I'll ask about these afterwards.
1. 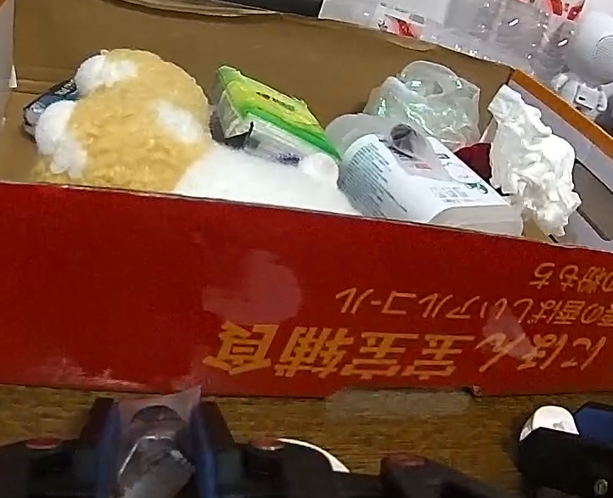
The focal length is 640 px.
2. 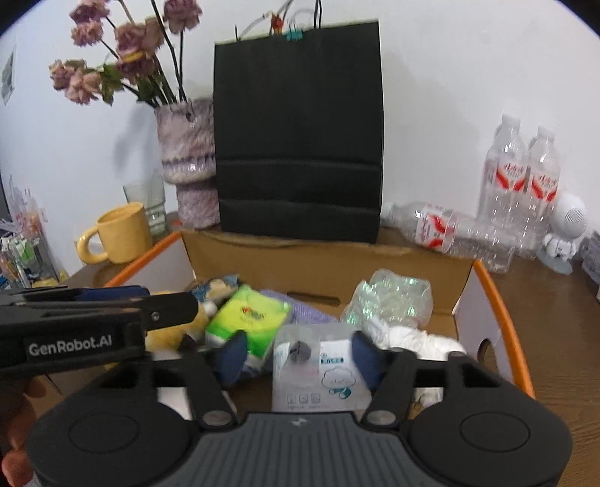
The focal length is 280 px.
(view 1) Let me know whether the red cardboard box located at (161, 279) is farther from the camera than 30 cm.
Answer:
Nope.
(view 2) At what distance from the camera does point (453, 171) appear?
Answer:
About 40.0 cm from the camera.
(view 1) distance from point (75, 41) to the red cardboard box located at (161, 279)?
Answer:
22.8 cm or so.
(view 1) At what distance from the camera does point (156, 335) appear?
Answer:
About 16.5 cm.
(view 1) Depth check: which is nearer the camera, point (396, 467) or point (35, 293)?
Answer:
Point (396, 467), it seems.
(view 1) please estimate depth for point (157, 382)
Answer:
I'd estimate 17.8 cm.
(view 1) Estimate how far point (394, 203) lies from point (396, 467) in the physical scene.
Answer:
I'd say 17.2 cm.
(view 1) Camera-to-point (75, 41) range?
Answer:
It's 32.2 cm away.
